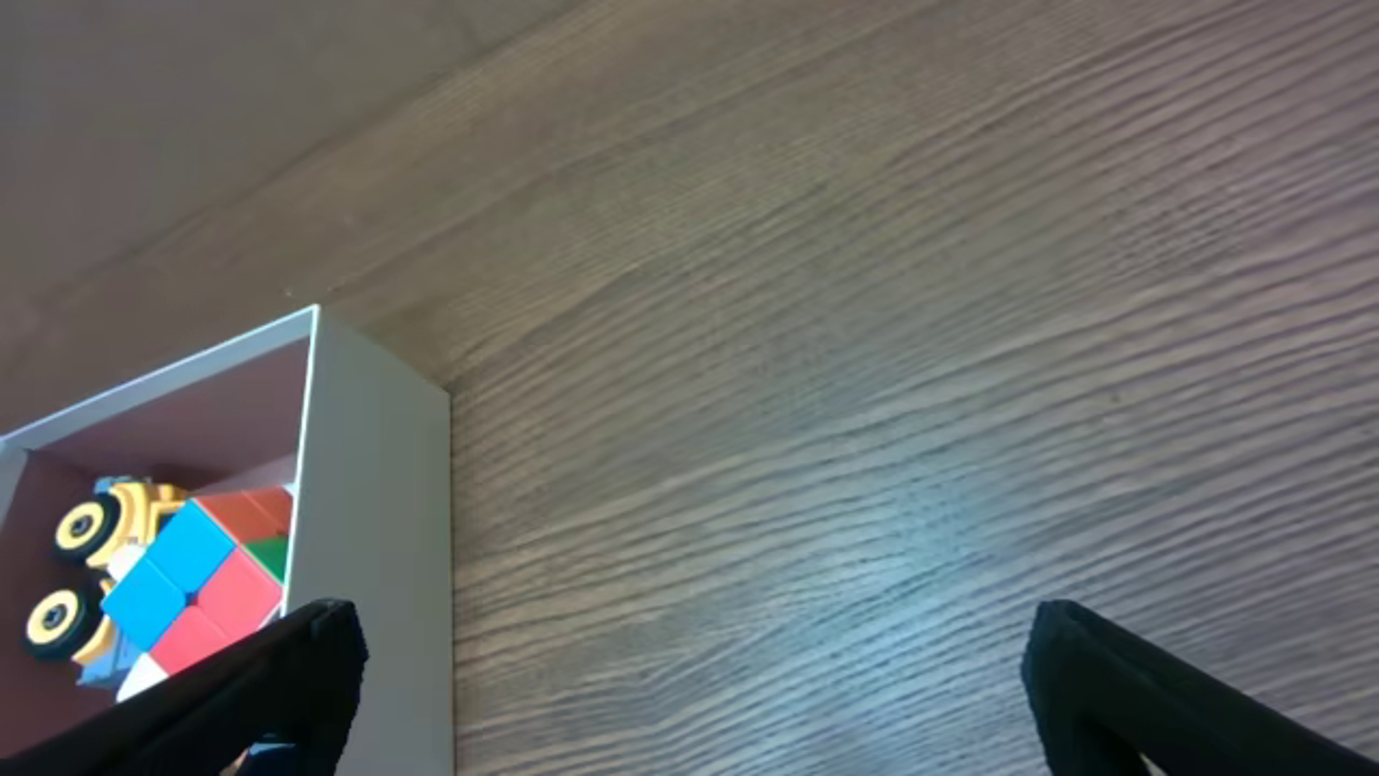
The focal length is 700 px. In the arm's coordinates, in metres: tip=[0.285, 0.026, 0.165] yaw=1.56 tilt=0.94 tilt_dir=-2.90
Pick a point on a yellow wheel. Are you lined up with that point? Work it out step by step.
Yellow wheel: pixel (89, 524)
Where the gripper would land if it went straight down: (849, 703)
Offset right in the image ≈ -0.340 m
Offset up in the image ≈ 0.077 m
Image right, in the arm's axes = (cos(yaw), sin(yaw)) = (cos(1.56), sin(1.56)) = (0.011, 1.000)
Image up, in the arm's axes = (-sin(yaw), cos(yaw)) = (-1.000, 0.011)
Move = offset right × image right + offset up × image up = -0.340 × (0.011, 1.000) + 0.077 × (-1.000, 0.011) = (-0.081, -0.339) m
Target = tip + move = (0.285, 0.026) + (-0.081, -0.339) = (0.204, -0.313) m
Length of the move = √((-0.081)² + (-0.339)²) = 0.349 m
Lined up (within 0.02 m)? 0.349 ≥ 0.02, so no
